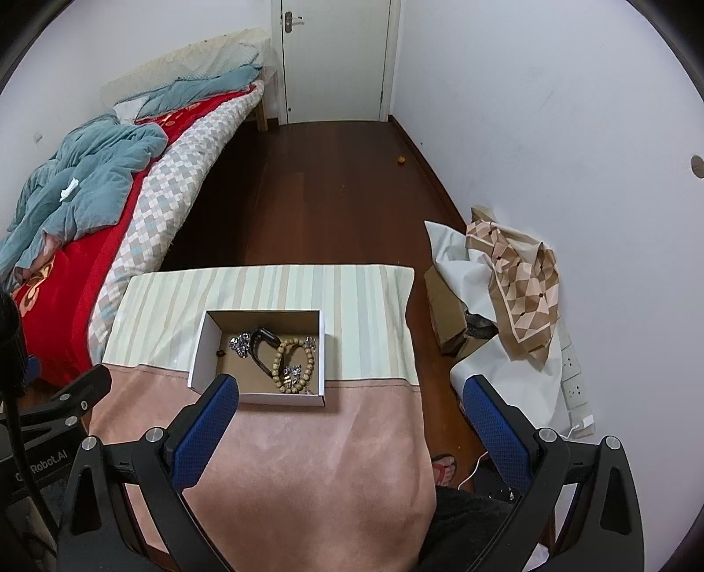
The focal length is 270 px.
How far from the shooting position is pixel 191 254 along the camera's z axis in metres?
1.09

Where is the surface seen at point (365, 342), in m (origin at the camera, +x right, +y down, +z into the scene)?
(0.025, 0.068, 0.425)

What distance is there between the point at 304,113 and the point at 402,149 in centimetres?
92.2

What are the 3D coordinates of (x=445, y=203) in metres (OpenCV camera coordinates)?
(0.505, -0.503, 1.308)

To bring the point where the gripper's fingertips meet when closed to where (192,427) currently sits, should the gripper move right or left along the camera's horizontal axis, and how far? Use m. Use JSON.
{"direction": "left", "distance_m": 0.054}

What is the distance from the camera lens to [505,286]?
0.75 metres

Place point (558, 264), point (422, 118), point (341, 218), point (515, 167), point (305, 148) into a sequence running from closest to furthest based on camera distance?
point (558, 264) < point (515, 167) < point (341, 218) < point (422, 118) < point (305, 148)

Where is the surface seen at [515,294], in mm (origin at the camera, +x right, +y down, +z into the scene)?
(485, -14, 690)

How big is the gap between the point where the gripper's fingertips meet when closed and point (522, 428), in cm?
8.2

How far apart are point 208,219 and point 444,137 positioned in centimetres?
130.4

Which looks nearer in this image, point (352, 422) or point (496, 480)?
point (352, 422)

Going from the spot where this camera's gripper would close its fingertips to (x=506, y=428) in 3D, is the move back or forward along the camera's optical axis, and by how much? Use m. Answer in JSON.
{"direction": "back", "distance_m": 0.056}

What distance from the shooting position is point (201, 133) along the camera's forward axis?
0.85 metres

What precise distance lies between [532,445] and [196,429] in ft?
0.35

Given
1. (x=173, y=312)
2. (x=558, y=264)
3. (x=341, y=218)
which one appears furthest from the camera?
(x=341, y=218)

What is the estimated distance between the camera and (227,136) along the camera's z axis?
979 millimetres

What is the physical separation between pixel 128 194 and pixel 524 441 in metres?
0.92

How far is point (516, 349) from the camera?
639 millimetres

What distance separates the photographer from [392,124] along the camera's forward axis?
6.495ft

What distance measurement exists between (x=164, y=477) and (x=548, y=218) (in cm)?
90.3

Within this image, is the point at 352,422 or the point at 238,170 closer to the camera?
the point at 352,422

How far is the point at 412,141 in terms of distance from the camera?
163.3cm

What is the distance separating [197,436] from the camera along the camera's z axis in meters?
0.07

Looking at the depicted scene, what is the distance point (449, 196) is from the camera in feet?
4.18

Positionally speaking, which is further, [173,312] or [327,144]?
[327,144]

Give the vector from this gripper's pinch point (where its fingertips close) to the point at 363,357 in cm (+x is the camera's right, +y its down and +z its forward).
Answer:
(1.9, 5.4, 28.1)

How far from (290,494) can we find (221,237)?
1156mm
